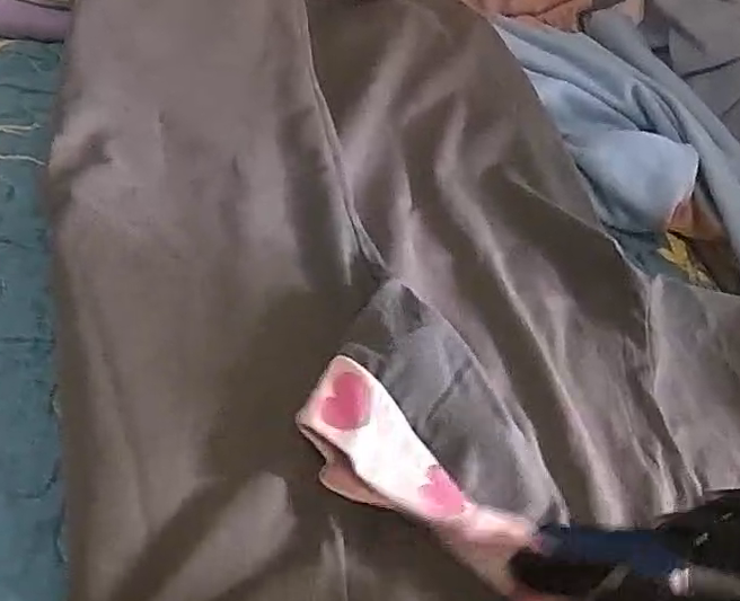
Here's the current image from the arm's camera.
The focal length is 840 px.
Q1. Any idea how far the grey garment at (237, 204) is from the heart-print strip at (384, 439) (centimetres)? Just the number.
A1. 14.6

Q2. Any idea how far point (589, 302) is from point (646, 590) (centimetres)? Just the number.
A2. 24.7

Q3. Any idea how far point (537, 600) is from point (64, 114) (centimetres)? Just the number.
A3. 29.8

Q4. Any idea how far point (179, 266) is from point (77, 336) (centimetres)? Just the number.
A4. 5.7

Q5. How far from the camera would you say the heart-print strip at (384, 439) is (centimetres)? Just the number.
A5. 29.2

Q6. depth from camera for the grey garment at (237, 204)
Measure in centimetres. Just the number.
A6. 38.2

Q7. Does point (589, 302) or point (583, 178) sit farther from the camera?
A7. point (583, 178)

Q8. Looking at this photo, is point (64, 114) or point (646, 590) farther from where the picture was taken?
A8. point (64, 114)

